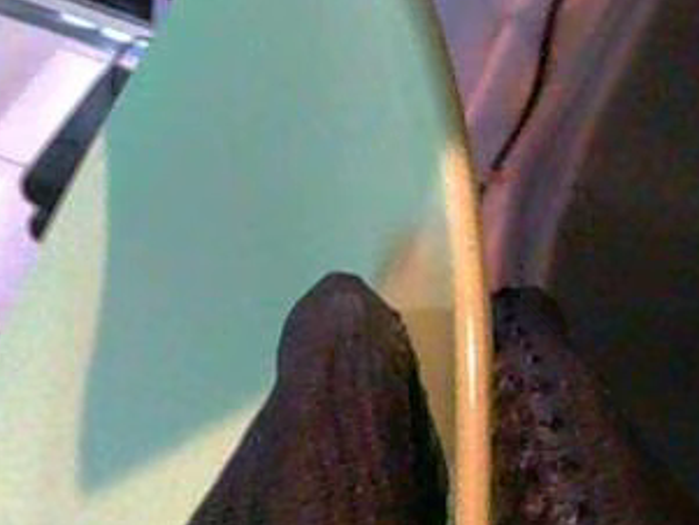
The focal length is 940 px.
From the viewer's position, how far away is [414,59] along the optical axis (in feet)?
0.330

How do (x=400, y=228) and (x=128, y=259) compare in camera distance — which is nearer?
(x=400, y=228)

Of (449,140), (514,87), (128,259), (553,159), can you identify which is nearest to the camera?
(449,140)

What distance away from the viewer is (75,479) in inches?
7.53

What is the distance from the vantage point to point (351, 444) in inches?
2.72

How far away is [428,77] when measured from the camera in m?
0.098

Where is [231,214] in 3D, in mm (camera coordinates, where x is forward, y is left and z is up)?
(168, 21, 9)

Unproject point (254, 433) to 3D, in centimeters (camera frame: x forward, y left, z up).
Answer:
(7.4, 0.8, -1.4)

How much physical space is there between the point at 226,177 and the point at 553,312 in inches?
3.94

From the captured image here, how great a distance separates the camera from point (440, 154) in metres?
0.092

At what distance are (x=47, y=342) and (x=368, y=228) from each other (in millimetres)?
133

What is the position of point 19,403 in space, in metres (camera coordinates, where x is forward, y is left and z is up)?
(0.226, 0.080, -0.034)

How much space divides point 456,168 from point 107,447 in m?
0.122

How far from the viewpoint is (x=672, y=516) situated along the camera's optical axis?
6.5cm

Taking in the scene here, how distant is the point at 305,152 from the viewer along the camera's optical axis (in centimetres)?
14.3

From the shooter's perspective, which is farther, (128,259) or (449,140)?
(128,259)

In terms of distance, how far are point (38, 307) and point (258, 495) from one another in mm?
185

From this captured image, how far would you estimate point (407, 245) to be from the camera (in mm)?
102

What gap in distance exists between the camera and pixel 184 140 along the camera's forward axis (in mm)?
191

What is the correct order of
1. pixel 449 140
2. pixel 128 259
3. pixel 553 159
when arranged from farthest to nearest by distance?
pixel 553 159 → pixel 128 259 → pixel 449 140

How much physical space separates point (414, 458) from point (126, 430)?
0.123m
